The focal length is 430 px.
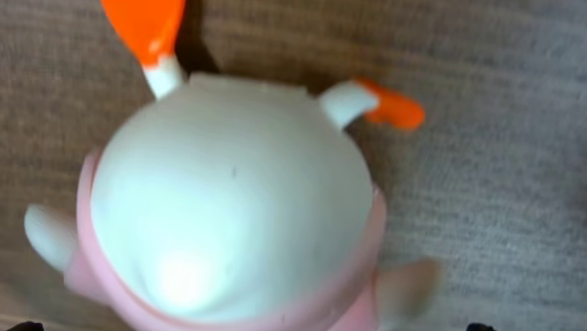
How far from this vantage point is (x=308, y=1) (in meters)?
0.09

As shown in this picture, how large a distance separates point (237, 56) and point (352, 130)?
0.03 meters

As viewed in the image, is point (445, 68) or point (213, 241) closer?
point (213, 241)

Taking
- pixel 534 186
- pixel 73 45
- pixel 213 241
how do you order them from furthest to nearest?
pixel 534 186 > pixel 73 45 > pixel 213 241

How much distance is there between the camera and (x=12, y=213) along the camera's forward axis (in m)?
0.10

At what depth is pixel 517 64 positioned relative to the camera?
9.5 centimetres

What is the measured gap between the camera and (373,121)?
0.325ft

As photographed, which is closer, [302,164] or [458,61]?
[302,164]

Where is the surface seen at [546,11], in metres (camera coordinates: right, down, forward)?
(0.049, -0.030, 0.090)

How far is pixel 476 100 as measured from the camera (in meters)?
0.10

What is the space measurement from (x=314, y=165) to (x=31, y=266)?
0.309ft

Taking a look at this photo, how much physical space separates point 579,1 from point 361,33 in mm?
42

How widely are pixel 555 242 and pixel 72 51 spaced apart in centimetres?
12.9

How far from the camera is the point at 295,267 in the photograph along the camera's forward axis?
60mm

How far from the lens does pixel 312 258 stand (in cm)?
6.2

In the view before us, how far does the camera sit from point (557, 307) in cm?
13.5

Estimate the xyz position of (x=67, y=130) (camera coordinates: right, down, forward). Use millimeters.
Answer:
(-51, -8, 93)

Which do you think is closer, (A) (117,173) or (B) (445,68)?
(A) (117,173)

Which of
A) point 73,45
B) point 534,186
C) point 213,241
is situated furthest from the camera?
point 534,186

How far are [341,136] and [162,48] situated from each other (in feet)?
0.12

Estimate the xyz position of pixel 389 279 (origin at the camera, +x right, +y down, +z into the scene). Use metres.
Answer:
(0.017, 0.021, 0.079)

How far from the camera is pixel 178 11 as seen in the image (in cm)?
7.7

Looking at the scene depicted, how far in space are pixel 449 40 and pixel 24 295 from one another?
0.422 ft
